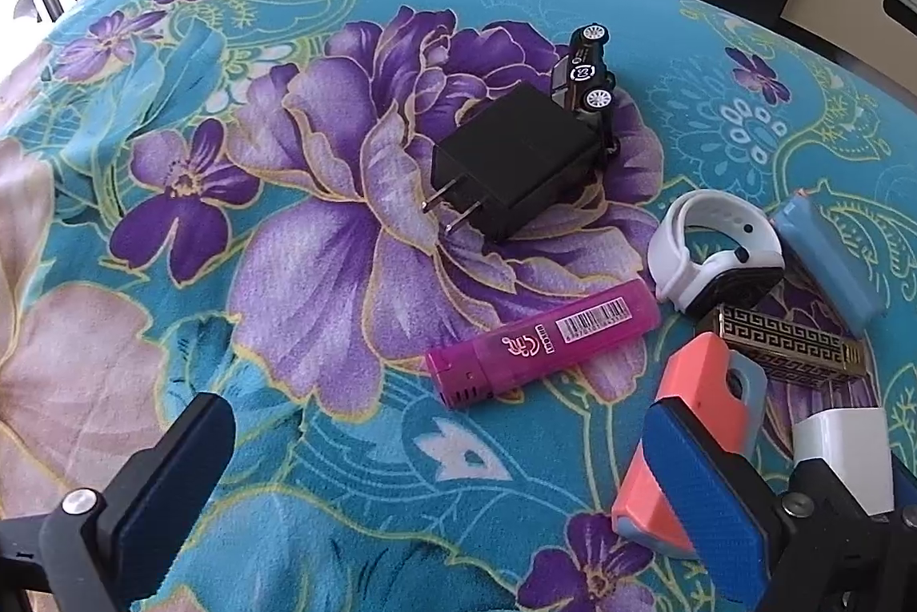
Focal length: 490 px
> Listing them right to left as the camera sees them, which should I name first, the pink lighter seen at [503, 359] or the white watch?
the white watch
> For an observer opposite the camera and looking at it, does the pink lighter appear to the right of the white watch?
yes
